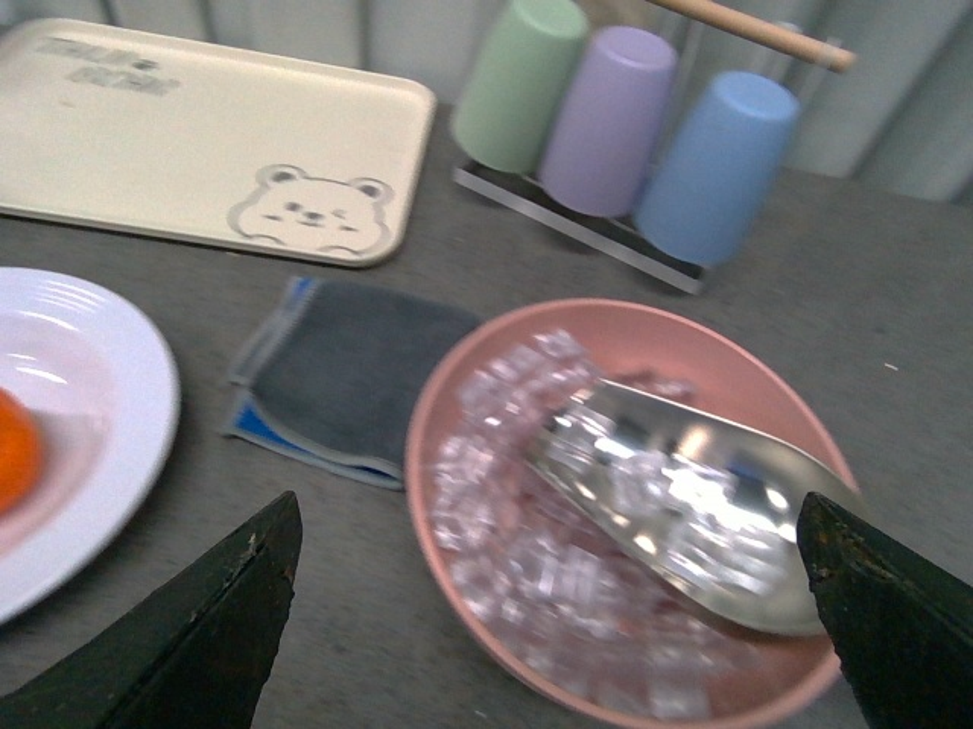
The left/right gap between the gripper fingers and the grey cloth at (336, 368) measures 10 centimetres left.
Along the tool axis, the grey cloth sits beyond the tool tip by 25 centimetres.
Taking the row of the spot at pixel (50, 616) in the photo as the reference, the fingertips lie above it.
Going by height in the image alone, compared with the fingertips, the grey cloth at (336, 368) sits higher.
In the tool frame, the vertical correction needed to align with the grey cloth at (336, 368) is 11 centimetres down.
